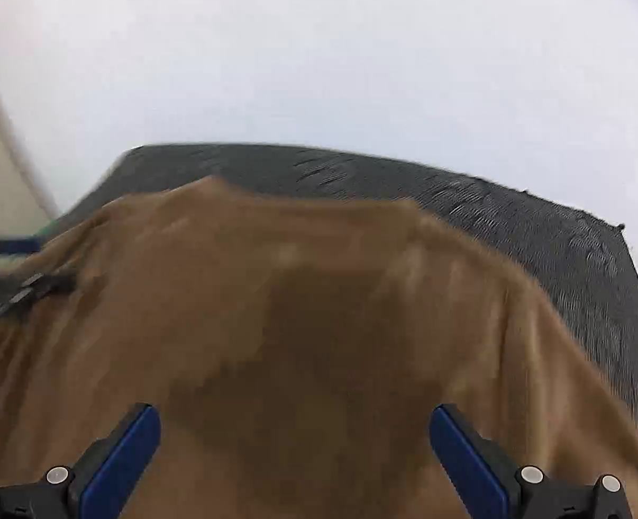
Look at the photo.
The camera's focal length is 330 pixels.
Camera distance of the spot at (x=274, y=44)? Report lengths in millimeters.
The depth is 378 mm.
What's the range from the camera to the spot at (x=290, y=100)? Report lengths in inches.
Its depth is about 17.1 in.
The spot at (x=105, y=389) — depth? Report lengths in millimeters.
Approximately 148 mm.
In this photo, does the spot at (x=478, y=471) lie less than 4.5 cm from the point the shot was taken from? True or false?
False
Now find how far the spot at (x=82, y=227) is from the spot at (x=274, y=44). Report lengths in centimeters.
Around 33.7 cm.
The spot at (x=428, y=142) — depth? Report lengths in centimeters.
Estimated at 41.2 cm.
